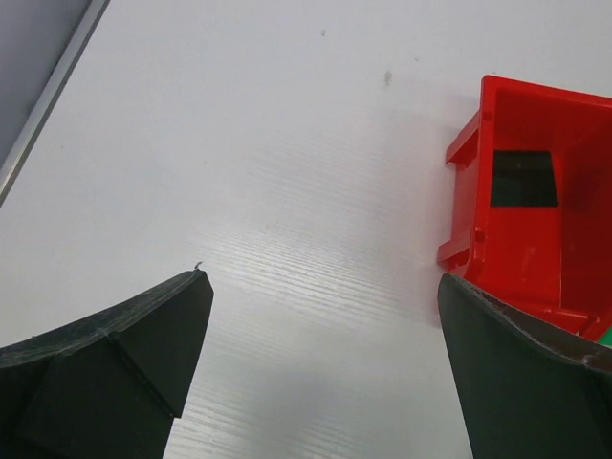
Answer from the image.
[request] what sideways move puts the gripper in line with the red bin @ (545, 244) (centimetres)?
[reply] 18.3 to the right
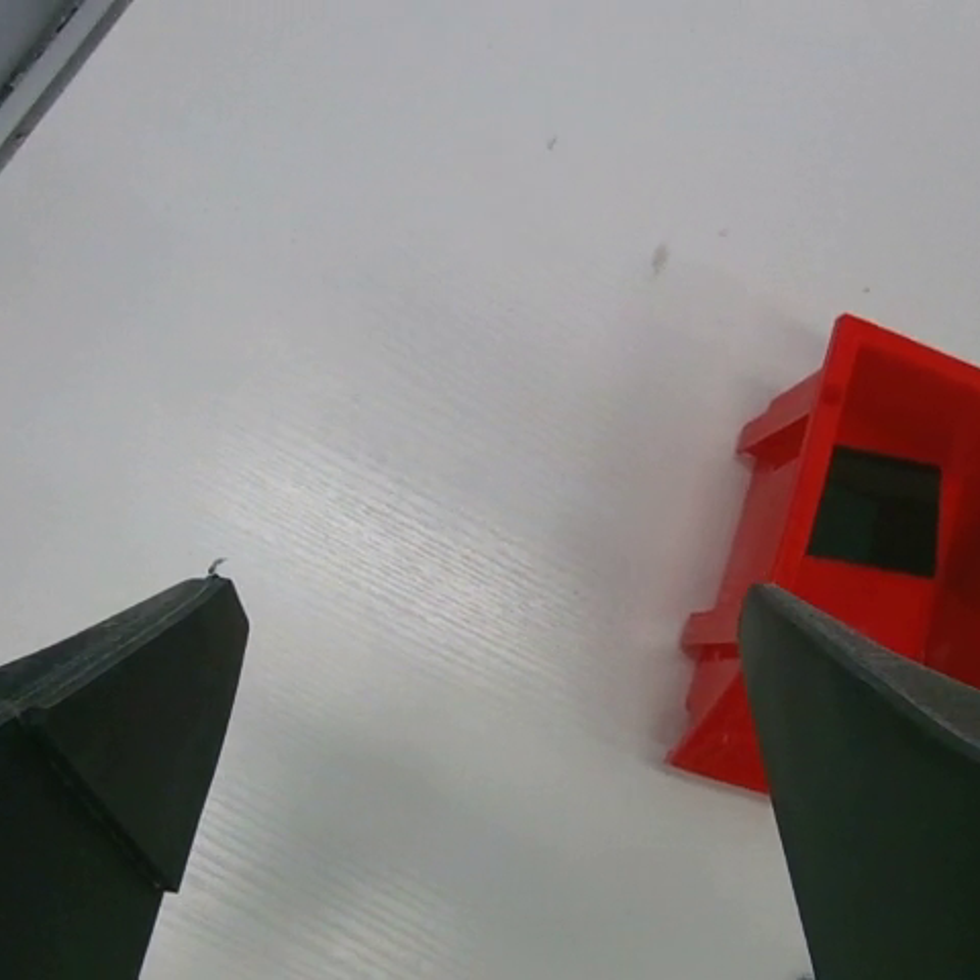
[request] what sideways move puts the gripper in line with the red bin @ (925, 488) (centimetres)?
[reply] 19.1 to the right
